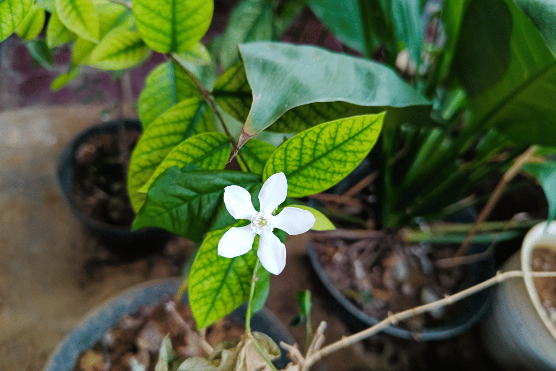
The white flower has a depth from the camera of 251 mm.
The distance between the camera and the vine stem located at (213,107) comes out to 303 mm.
From the lens, the point at (133,314) is about 473 mm away.
